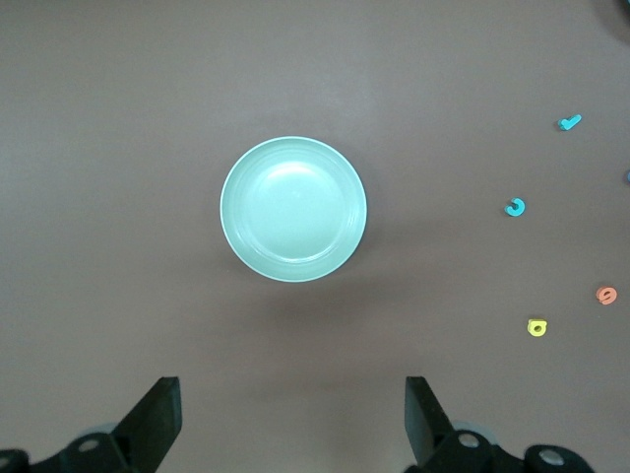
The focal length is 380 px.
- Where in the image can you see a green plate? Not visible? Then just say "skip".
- (293, 209)
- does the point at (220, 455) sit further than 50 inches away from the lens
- No
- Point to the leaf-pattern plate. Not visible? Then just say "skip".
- skip
